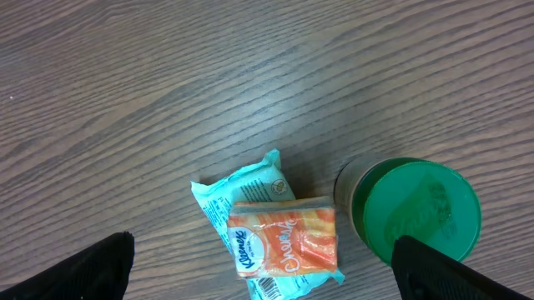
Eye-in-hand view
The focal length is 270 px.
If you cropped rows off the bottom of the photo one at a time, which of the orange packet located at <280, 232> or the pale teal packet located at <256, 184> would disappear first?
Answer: The orange packet.
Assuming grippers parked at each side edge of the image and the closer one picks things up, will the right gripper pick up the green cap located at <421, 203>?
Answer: Yes.
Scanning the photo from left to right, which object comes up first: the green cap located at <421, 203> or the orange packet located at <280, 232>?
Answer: The orange packet.
